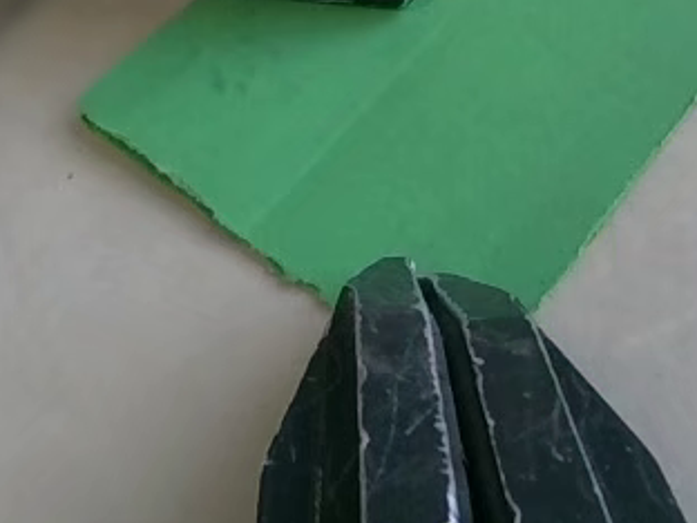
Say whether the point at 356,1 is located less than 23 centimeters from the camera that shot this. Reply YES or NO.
YES

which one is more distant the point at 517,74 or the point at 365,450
My answer is the point at 517,74.

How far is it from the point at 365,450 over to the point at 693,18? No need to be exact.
roughly 8 centimeters

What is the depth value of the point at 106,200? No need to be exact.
That's 13 centimeters.

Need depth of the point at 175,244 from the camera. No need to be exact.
Estimated at 12 centimeters.

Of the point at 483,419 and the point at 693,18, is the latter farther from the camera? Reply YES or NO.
YES

